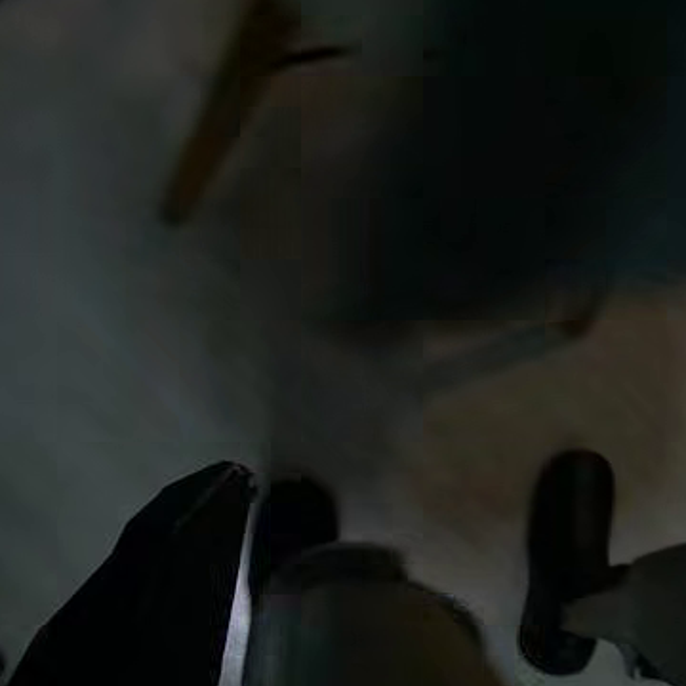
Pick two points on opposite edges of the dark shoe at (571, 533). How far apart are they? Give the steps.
True size ≈ 17.9 cm
Edge pixels: (559, 672), (579, 450)
Apparent size = √((579 − 559)² + (672 − 450)²) = 223 px
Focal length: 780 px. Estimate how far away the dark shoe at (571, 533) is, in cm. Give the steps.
Distance = focal length × true size ÷ apparent size = 780 × 17.9 ÷ 223 = 62.6 cm
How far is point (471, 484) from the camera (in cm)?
62.0
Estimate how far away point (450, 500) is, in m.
0.615
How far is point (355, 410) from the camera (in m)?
0.604
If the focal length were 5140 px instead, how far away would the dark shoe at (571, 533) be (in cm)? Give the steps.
Distance = focal length × true size ÷ apparent size = 5140 × 17.9 ÷ 223 = 412.6 cm
